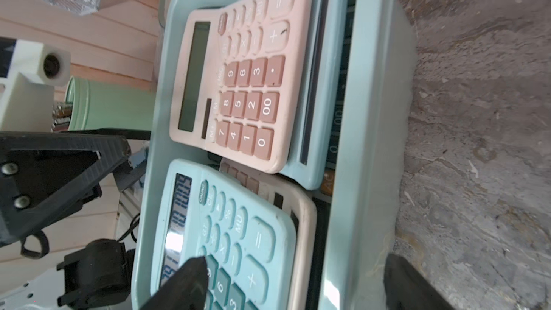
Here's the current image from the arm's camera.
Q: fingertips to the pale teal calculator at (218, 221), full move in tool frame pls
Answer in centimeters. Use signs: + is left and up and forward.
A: (5.3, -3.7, 5.8)
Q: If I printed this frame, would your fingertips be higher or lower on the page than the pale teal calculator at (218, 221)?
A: lower
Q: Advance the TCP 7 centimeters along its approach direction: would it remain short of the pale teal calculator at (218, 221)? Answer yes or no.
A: no
